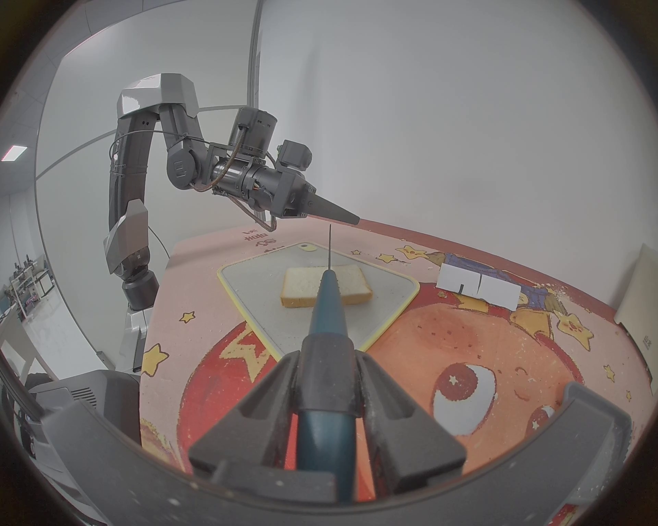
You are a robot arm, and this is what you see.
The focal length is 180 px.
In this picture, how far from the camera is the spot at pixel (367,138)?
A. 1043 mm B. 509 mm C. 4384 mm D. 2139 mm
B. 509 mm
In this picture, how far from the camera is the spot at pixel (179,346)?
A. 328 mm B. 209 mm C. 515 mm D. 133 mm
D. 133 mm
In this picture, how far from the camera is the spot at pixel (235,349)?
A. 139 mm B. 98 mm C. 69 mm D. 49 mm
A. 139 mm
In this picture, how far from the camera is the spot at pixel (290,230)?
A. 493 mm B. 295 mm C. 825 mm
A. 493 mm
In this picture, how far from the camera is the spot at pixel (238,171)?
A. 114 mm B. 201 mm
B. 201 mm
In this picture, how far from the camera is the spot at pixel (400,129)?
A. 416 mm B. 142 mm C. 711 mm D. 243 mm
A. 416 mm
